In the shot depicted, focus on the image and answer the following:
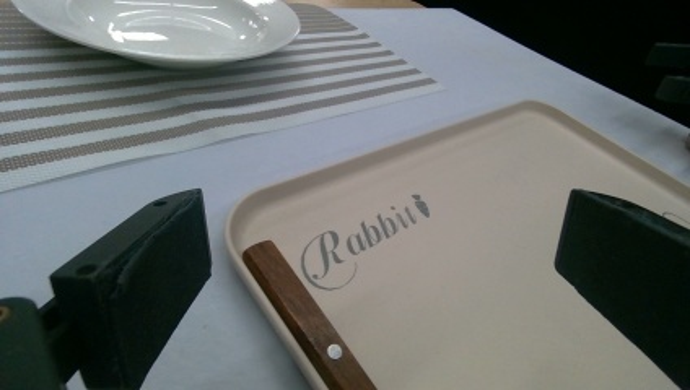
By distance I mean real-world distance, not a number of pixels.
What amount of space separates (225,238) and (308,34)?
312 millimetres

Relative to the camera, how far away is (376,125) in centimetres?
29.7

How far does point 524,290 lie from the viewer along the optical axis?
201mm

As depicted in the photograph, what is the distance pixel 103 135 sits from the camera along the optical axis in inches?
8.37

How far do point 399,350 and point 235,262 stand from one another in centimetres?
8.4

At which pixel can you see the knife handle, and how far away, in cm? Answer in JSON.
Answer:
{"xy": [305, 320], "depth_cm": 14.5}

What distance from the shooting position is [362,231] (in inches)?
7.96

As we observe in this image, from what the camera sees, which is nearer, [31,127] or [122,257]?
[122,257]

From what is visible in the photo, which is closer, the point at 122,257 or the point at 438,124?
the point at 122,257

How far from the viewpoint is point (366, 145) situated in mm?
273

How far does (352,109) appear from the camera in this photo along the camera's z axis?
1.002ft

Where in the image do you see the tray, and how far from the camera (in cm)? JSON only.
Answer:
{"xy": [489, 268], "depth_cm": 20.6}

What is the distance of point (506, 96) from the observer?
41.1 cm

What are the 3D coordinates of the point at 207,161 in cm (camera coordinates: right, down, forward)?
(-8.5, -2.1, 21.8)

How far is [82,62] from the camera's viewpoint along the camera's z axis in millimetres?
262

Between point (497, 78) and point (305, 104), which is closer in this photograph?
point (305, 104)

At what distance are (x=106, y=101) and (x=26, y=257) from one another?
126 mm

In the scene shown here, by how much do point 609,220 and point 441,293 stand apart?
0.12m

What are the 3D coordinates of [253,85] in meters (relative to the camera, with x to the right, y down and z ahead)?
(-0.077, -0.092, 0.296)
